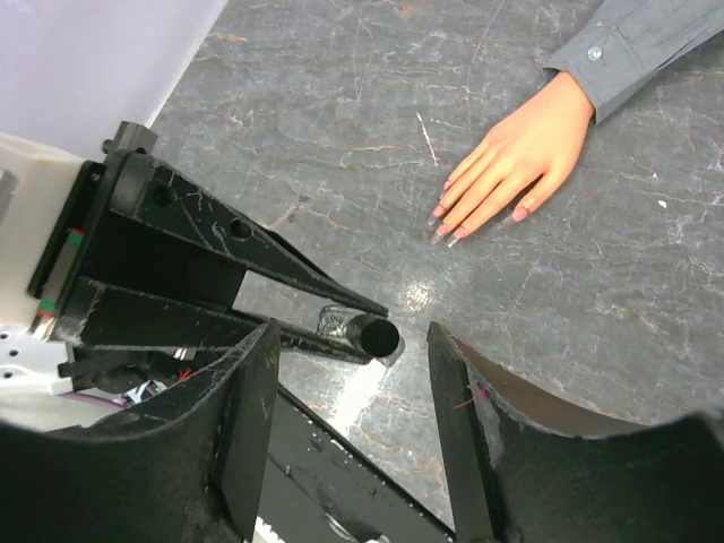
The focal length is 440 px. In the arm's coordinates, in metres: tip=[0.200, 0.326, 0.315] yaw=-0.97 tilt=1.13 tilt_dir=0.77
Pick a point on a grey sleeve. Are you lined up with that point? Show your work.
Grey sleeve: at (631, 39)
Where the gripper would land if it went straight down: (369, 338)
Offset right in the picture ≈ 0.165 m
Offset up in the picture ≈ 0.265 m
Picture right, in the arm's axes = (cos(yaw), sin(yaw)) = (cos(-0.97), sin(-0.97)) = (0.565, -0.825)
Picture up, in the arm's axes = (-sin(yaw), cos(yaw)) = (0.825, 0.565)
Move = offset right × picture right + offset up × picture up = 0.165 × (0.565, -0.825) + 0.265 × (0.825, 0.565) = (0.312, 0.014) m
Target = tip + move = (0.200, 0.326) + (0.312, 0.014) = (0.512, 0.340) m
Length of the move = √(0.312² + 0.014²) = 0.312 m
Lined up (within 0.02 m)? 0.312 ≥ 0.02, so no
